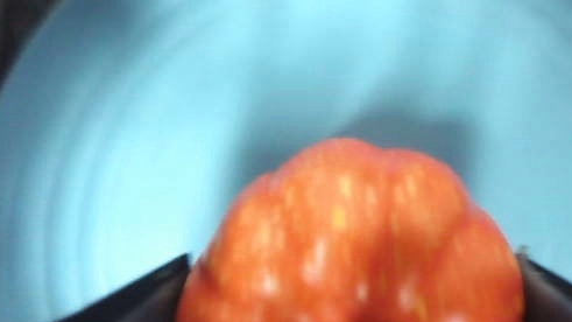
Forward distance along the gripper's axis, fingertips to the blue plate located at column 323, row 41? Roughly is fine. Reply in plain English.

About 4 centimetres.

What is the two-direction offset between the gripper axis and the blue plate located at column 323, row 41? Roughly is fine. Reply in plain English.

Move 1 centimetre to the left and 5 centimetres up.

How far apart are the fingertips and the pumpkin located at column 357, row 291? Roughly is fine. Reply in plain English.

The gap is 3 centimetres.

